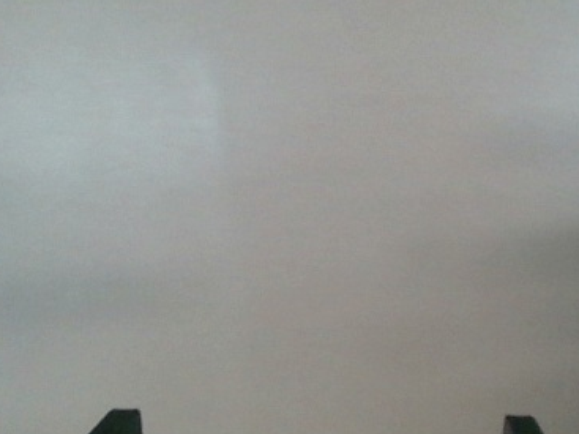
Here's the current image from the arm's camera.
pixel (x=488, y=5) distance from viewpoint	463 millimetres
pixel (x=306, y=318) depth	516 millimetres
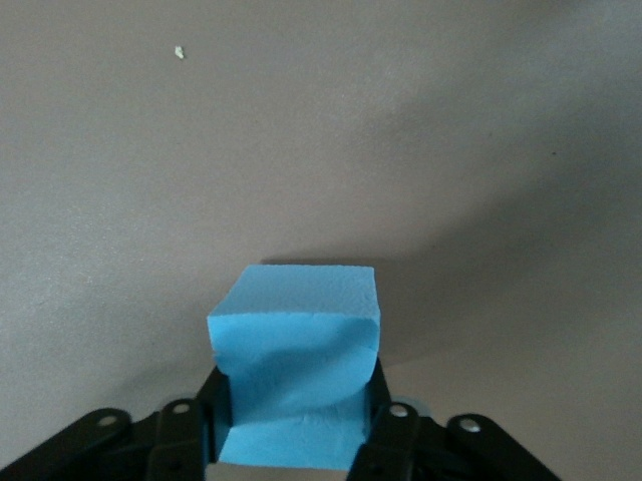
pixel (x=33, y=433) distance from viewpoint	189 millimetres
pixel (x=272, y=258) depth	186 millimetres
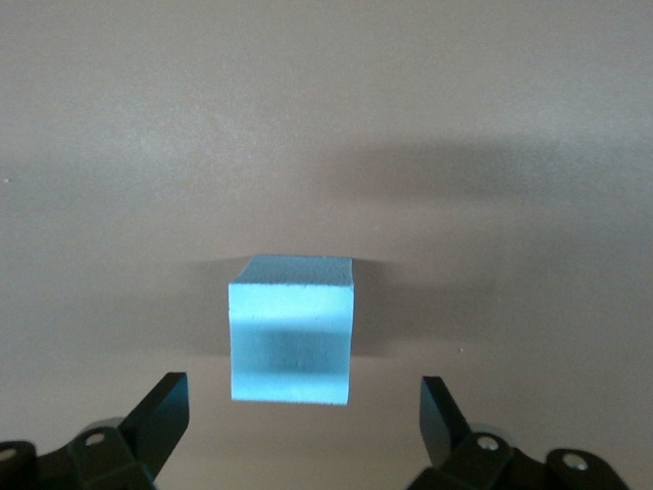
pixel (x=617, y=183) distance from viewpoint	221 millimetres
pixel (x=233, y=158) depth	223 millimetres
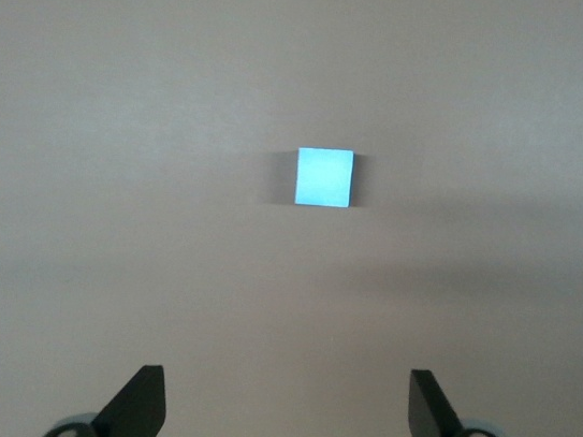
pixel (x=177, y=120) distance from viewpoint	515 millimetres
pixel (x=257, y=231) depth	525 millimetres
